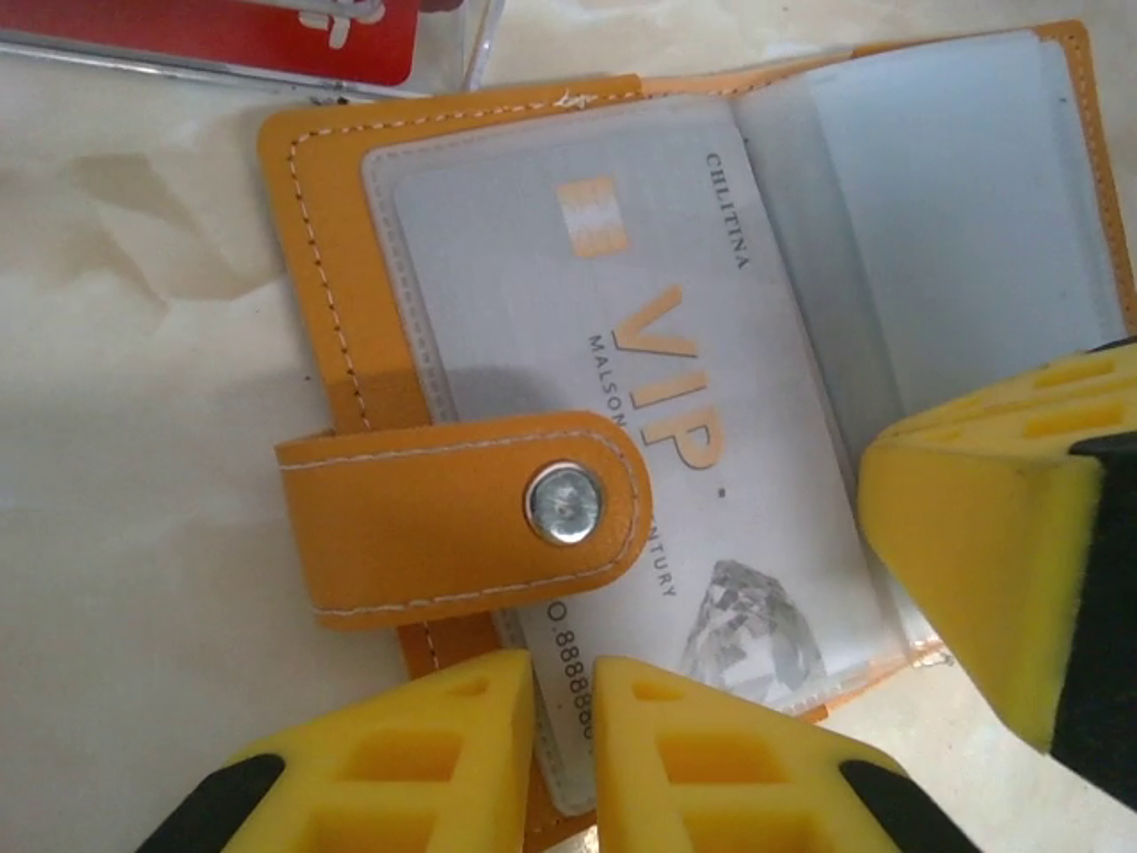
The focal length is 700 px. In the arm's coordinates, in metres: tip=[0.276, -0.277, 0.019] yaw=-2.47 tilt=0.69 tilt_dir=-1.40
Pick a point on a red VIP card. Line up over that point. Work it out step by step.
Red VIP card: at (368, 48)
Spot straight below the gripper: (562, 687)
Offset right in the image ≈ -0.029 m
Offset up in the image ≈ 0.083 m
Image right, in the arm's axes = (cos(yaw), sin(yaw)) = (cos(-2.47), sin(-2.47)) = (-0.783, -0.622)
Image up, in the arm's axes = (-sin(yaw), cos(yaw)) = (0.622, -0.783)
Move = offset right * image right + offset up * image up = -0.029 * (-0.783, -0.622) + 0.083 * (0.622, -0.783) = (0.074, -0.047) m
Target = tip + move = (0.276, -0.277) + (0.074, -0.047) = (0.350, -0.324) m
Length of the move = sqrt(0.074^2 + (-0.047)^2) = 0.088 m
Already lined up (within 0.02 m)? 0.088 >= 0.02, so no
